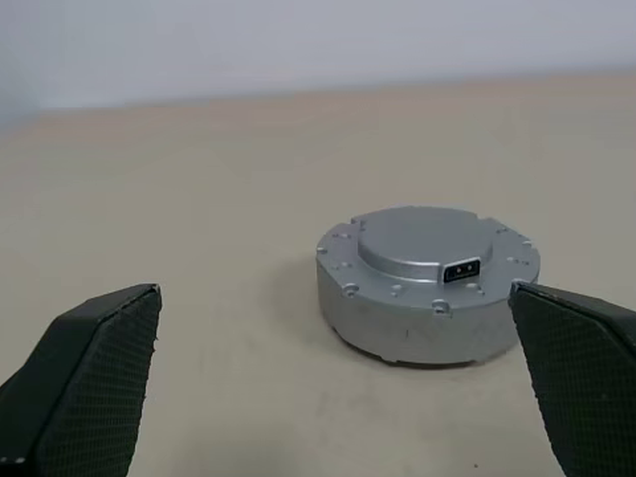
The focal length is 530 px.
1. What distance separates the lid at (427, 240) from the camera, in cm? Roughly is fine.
Maybe 21 cm.
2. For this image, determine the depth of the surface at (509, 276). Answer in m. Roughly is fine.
The depth is 0.20 m.
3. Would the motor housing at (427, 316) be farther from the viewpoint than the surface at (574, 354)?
Yes.
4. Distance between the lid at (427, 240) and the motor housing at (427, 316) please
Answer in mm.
Straight line: 38 mm.
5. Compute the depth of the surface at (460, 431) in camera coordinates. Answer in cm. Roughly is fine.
The camera is 17 cm from the surface at (460, 431).
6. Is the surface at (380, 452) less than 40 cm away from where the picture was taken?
Yes.
